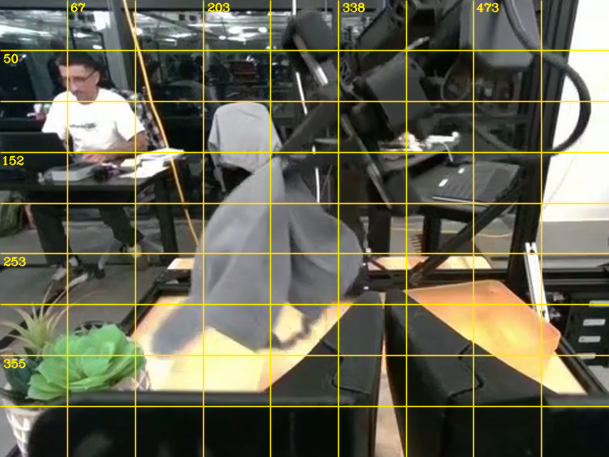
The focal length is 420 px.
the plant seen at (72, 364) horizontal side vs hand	left
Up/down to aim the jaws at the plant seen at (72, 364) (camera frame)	down
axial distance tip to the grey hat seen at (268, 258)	212 mm
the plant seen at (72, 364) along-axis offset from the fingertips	248 mm
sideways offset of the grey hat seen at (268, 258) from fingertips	73 mm left
